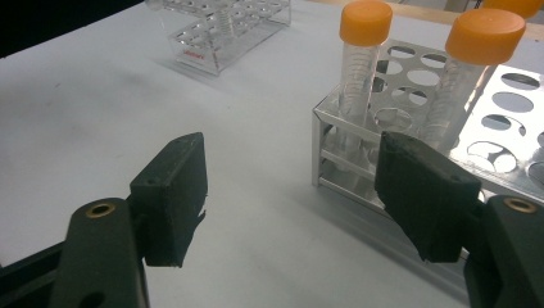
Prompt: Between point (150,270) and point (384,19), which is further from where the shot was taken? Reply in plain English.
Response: The more distant is point (150,270).

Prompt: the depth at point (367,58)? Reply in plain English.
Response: Somewhere near 12.7 centimeters.

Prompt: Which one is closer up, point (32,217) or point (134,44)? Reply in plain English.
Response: Going with point (32,217).

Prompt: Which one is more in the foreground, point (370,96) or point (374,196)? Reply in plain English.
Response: It looks like point (370,96) is nearer.

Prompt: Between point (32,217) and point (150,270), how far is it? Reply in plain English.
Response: roughly 11.6 centimeters

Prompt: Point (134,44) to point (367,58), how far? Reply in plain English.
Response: They're about 38.8 centimeters apart.

